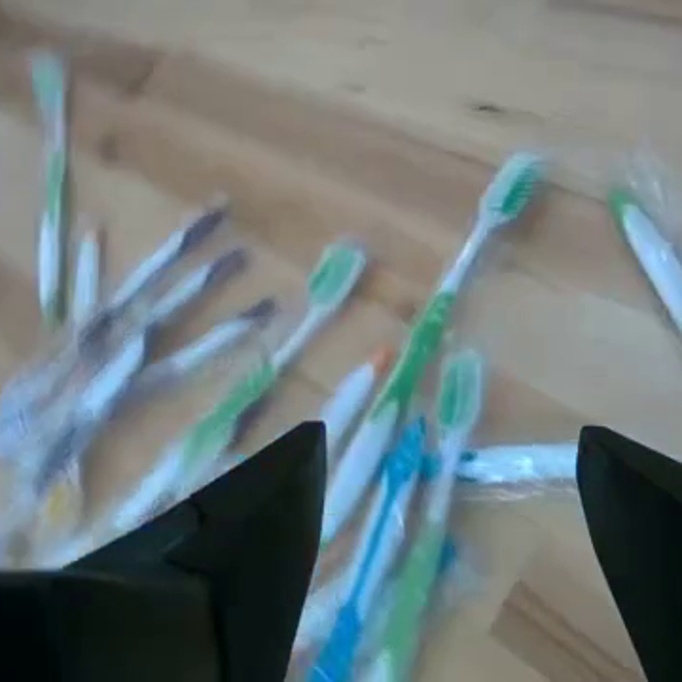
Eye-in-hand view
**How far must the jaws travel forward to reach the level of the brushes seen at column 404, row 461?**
11.9 centimetres from the fingertips.

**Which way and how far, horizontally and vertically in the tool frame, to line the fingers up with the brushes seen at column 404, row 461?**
It's 0.7 centimetres to the left and 7.5 centimetres down in the gripper's frame.

